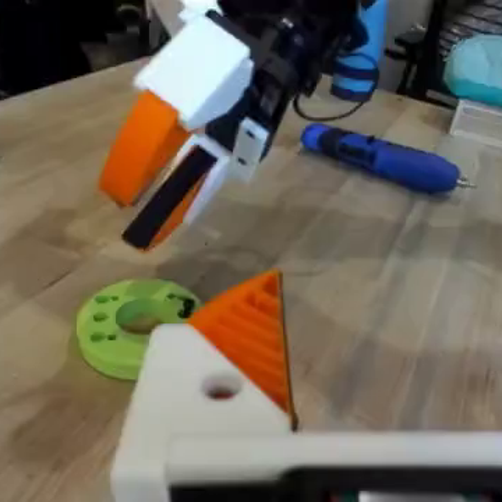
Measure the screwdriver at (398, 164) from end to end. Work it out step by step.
Actual size ≈ 23.9 cm
Endpoints: (301, 138), (473, 185)
Size in pixels = √((473 − 301)² + (185 − 138)²) = 178 px
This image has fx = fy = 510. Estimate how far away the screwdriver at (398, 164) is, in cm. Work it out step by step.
Depth = focal length × actual size ÷ size in pixels = 510 × 23.9 ÷ 178 = 68.5 cm
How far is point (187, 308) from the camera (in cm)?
38.3
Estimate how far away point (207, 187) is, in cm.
36.9
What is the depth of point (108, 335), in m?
0.346
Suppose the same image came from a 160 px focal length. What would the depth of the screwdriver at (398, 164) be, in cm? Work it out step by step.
Depth = focal length × actual size ÷ size in pixels = 160 × 23.9 ÷ 178 = 21.5 cm
